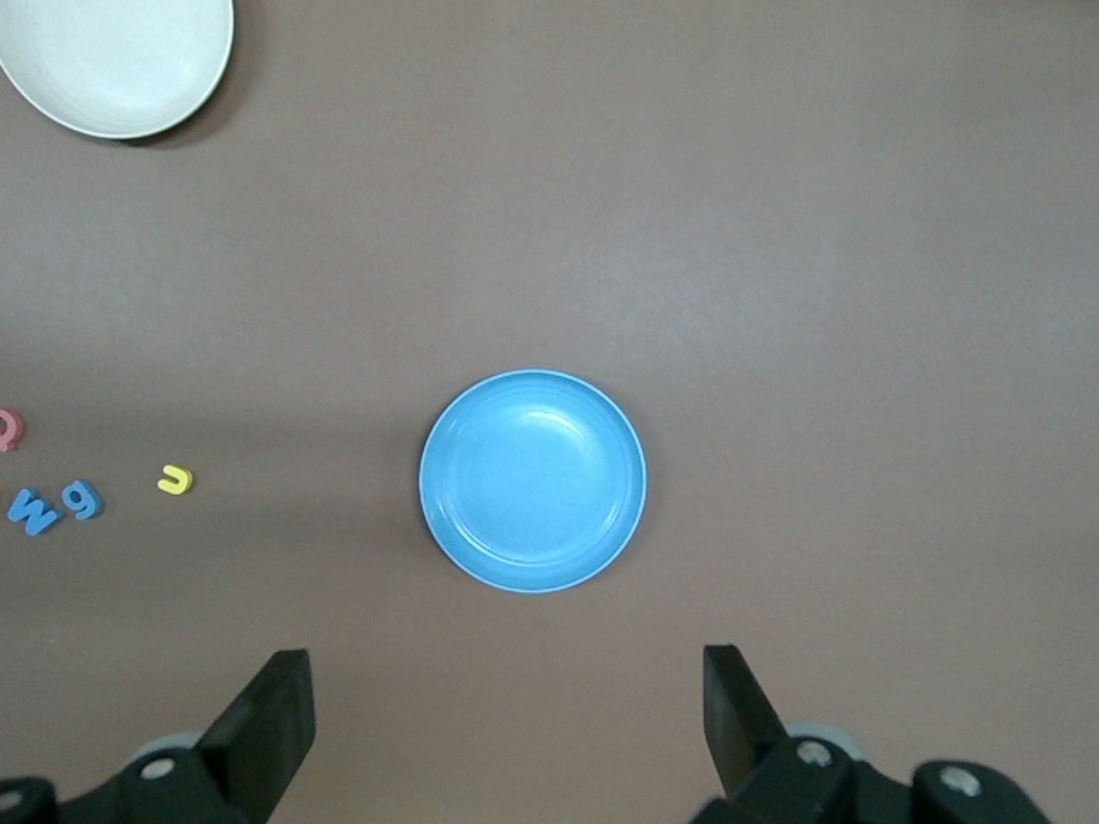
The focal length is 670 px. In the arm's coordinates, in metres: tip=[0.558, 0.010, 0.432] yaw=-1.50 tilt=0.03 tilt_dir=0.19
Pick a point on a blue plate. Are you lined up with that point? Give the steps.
Blue plate: at (534, 483)
Going straight down, the gripper lands at: (538, 440)
Error right in the image ≈ -0.004 m
Error up in the image ≈ -0.039 m
Image right, in the arm's axes = (cos(yaw), sin(yaw)) = (cos(-1.50), sin(-1.50)) = (0.071, -0.997)
Image up, in the arm's axes = (-sin(yaw), cos(yaw)) = (0.997, 0.071)
Move = error right · image right + error up · image up = -0.004 · (0.071, -0.997) + (-0.039) · (0.997, 0.071) = (-0.039, 0.001) m
New position = tip + move = (0.558, 0.010) + (-0.039, 0.001) = (0.519, 0.011) m
Length of the move = √((-0.039)² + 0.001²) = 0.039 m
Lined up (within 0.02 m)? 0.039 ≥ 0.02, so no
